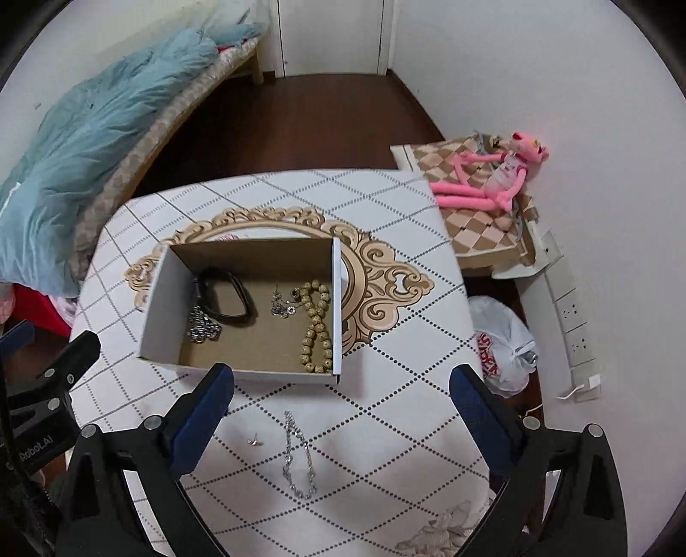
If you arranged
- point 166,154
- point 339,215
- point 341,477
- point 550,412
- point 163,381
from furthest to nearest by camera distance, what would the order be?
point 166,154
point 550,412
point 339,215
point 163,381
point 341,477

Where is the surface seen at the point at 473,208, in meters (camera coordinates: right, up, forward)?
(0.365, 0.231, 0.644)

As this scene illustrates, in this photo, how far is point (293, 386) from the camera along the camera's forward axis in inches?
9.47

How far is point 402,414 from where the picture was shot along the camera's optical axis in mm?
230

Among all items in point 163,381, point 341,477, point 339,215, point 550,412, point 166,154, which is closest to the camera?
point 341,477

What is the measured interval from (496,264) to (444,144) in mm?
449

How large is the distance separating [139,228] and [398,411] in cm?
45.0

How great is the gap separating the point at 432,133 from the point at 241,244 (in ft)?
4.537

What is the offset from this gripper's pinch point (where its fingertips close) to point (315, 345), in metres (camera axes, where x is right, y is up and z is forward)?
(-0.027, -0.017, 0.127)

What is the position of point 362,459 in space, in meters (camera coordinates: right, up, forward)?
(0.020, -0.157, 0.210)

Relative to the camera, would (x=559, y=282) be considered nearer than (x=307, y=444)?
No

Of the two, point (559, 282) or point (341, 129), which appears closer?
point (559, 282)

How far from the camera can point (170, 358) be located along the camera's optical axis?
22.8cm

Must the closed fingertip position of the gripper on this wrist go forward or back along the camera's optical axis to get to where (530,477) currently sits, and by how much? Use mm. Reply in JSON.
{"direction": "back", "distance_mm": 89}

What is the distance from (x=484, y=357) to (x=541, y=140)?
1.959ft

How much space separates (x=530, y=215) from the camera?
574 mm

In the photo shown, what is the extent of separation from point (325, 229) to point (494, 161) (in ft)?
2.075

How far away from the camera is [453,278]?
0.296 m

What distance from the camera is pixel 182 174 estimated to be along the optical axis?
105.5 centimetres

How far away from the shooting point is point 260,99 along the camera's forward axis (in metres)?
1.432

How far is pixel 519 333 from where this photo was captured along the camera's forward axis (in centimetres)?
54.8

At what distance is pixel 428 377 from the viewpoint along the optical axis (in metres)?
0.246

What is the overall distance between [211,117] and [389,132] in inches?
46.38

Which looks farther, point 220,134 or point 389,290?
point 220,134

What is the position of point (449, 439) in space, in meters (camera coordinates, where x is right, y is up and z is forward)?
(0.107, -0.146, 0.217)

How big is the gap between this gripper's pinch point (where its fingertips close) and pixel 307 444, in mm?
141

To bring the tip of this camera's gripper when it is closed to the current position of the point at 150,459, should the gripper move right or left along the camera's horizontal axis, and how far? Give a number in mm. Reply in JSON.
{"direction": "left", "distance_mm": 52}
